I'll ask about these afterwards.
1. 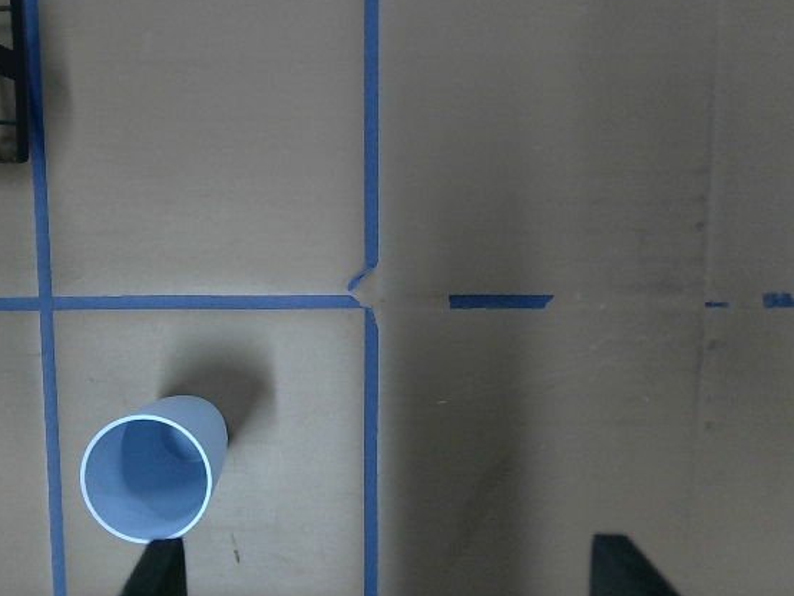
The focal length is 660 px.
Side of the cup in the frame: left.
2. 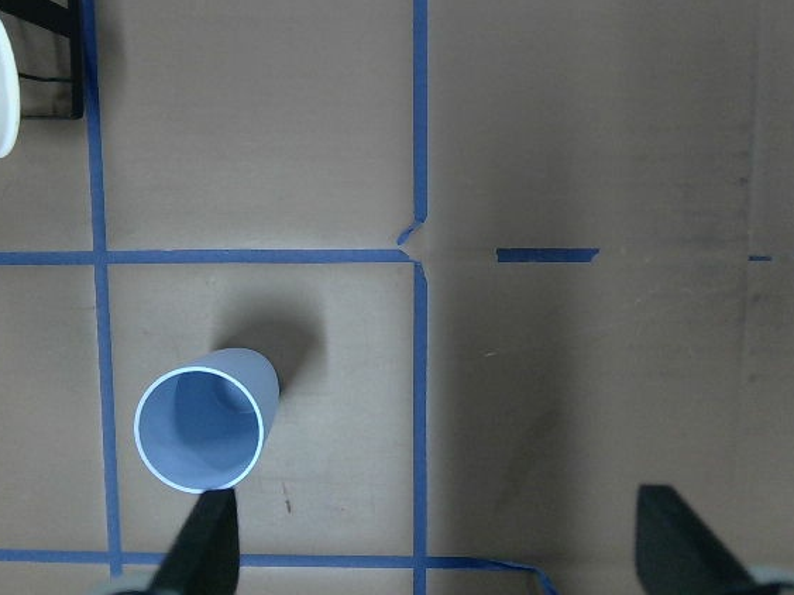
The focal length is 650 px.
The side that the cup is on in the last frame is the left.
